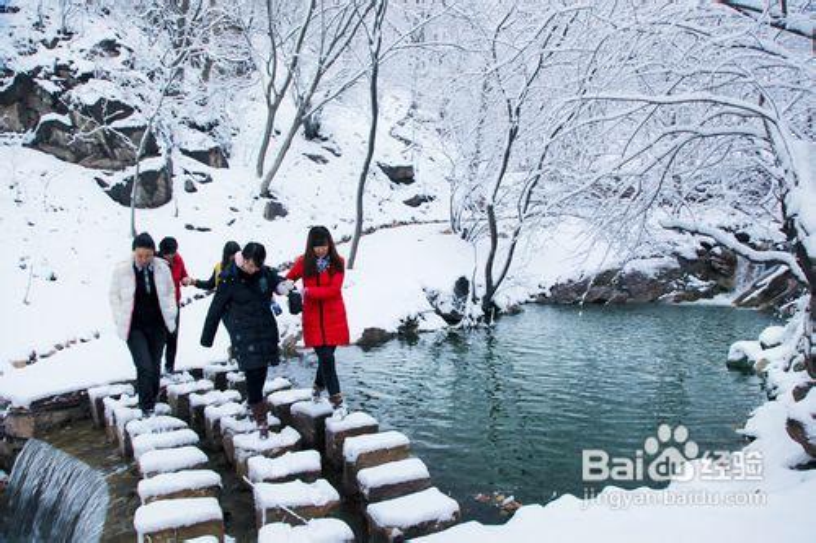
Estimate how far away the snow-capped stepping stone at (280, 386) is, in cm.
735.5
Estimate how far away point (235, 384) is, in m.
7.824
